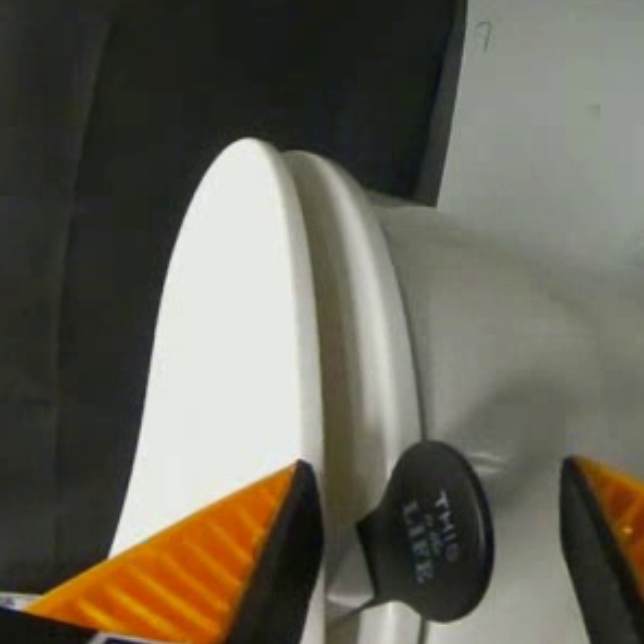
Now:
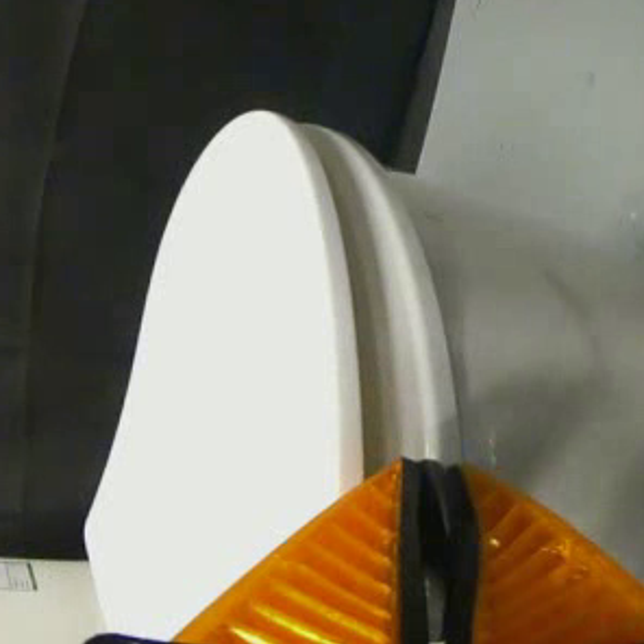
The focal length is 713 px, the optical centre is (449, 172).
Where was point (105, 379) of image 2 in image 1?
[135, 431]
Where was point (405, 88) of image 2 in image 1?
[420, 135]
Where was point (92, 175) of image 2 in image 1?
[114, 229]
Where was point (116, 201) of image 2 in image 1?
[139, 254]
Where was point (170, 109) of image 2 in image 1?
[184, 164]
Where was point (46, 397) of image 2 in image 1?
[77, 449]
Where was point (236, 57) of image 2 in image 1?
[249, 112]
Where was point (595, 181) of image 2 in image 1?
[607, 211]
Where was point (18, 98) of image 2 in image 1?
[38, 156]
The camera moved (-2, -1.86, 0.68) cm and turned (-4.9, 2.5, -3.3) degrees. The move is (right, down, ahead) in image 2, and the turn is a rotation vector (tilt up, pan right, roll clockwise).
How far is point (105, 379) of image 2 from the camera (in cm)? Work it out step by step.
Same point in image 1: (135, 431)
Lens distortion: too large to triangulate
Depth by eye ≈ 88.6 cm
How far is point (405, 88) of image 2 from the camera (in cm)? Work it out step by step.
Same point in image 1: (420, 135)
Lens distortion: too large to triangulate
Depth by eye ≈ 106.9 cm
